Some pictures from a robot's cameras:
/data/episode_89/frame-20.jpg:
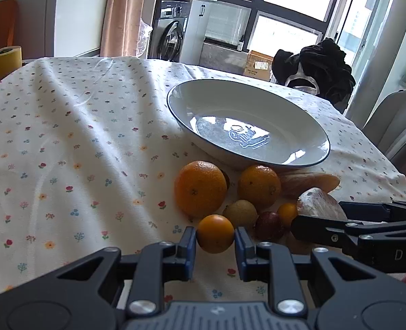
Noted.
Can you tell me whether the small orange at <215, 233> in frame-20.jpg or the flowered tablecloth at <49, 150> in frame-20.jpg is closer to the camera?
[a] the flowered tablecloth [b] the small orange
b
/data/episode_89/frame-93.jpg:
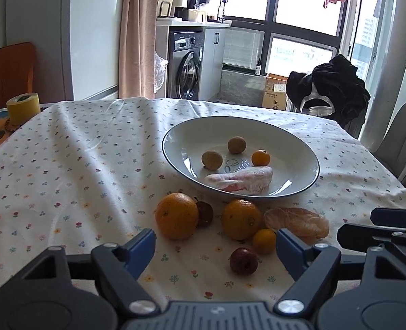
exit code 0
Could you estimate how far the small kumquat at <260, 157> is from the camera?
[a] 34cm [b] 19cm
a
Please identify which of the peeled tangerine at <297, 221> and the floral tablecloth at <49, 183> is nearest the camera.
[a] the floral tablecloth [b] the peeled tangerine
b
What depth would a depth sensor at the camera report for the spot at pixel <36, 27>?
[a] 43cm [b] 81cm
b
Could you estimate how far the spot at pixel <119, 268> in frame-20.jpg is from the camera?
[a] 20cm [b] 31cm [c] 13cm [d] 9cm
d
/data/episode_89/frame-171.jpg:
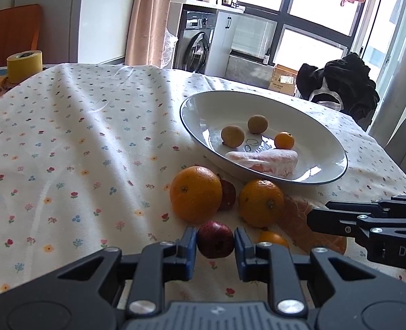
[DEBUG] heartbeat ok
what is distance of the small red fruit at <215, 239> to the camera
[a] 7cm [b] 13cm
b
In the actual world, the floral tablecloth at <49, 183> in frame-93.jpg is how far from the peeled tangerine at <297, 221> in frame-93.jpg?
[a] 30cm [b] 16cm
a
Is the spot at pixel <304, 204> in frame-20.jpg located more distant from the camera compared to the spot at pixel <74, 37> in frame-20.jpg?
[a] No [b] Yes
a
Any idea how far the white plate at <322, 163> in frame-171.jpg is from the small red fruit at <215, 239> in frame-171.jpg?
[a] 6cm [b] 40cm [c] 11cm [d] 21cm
d
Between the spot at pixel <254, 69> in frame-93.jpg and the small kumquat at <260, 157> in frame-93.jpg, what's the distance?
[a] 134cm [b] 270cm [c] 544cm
b
